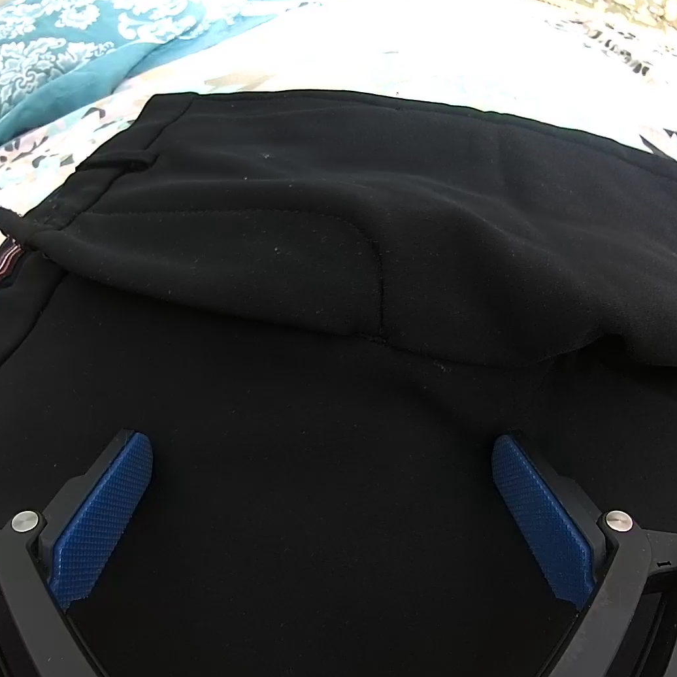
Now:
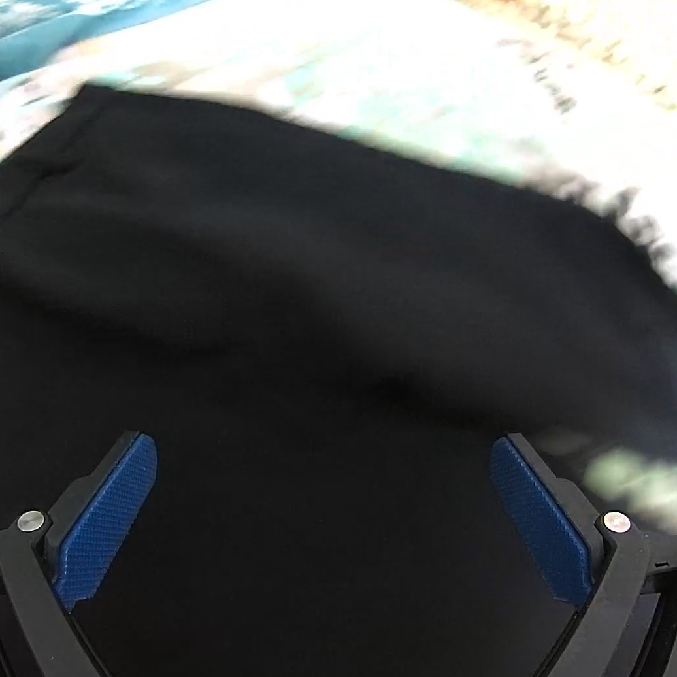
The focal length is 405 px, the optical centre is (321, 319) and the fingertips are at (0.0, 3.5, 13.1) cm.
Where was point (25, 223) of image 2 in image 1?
[100, 217]
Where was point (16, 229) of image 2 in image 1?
[90, 223]
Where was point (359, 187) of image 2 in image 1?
[480, 153]
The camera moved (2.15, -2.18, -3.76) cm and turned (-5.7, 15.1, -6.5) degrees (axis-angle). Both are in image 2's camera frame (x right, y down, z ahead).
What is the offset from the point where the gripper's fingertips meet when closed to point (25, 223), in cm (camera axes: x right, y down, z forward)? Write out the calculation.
Match in image 1: (100, 217)
Lens distortion: large, but it has little effect on this depth
With the camera's turn undone = (100, 217) rotated by (5.7, -15.1, 6.5) degrees = (-59, 107)
Disparity in y = 107 - 223 = -116 px
Pixels from centre = 107 - 319 = -212 px
Depth = (focal length × move down - pixels from centre × move ahead) / disparity = (405 × (-2.18) - (-212) × (-3.76)) / (-116) = (-882.9 - 797.12) / (-116) = -1680.02 / (-116) = 14.5 cm
Right of the camera ≈ -13.5 cm
Down from the camera ≈ -4.4 cm
Offset = (right, down, depth) - fingertips = (-13.5, -4.4, 14.5) - (0.0, 3.5, 13.1) = (-13.5, -7.9, 1.4) cm
Between the fingers? no
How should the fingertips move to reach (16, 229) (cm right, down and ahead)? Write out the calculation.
Match in image 1: (90, 223)
Lens distortion: large, but it has little effect on this depth
With the camera's turn undone = (90, 223) rotated by (5.7, -15.1, 6.5) degrees = (-75, 112)
Disparity in y = 112 - 229 = -117 px
Pixels from centre = 112 - 319 = -207 px
Depth = (focal length × move down - pixels from centre × move ahead) / disparity = (405 × (-2.18) - (-207) × (-3.76)) / (-117) = (-882.9 - 778.32) / (-117) = -1661.22 / (-117) = 14.2 cm
Right of the camera ≈ -13.9 cm
Down from the camera ≈ -4.1 cm
Offset = (right, down, depth) - fingertips = (-13.9, -4.1, 14.2) - (0.0, 3.5, 13.1) = (-13.9, -7.6, 1.1) cm
Between the fingers? no
